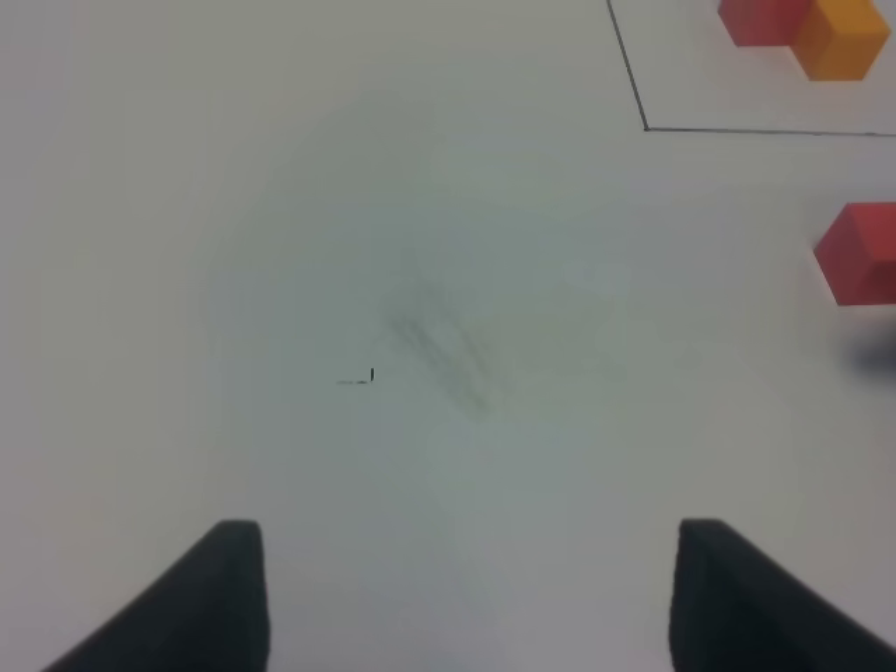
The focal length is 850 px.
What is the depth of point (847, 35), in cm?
57.4
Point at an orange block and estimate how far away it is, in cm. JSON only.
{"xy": [842, 38], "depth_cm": 57.5}
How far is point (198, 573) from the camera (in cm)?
11.3
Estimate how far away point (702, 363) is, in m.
0.447
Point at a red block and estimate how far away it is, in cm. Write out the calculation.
Pixel: (857, 251)
Edges: (855, 203), (855, 304)
Size in pixels = 304 − 203 = 101 px
Physical size ≈ 5.5 cm
Distance = focal length × physical size ÷ size in pixels = 850 × 5.5 ÷ 101 = 46.3 cm
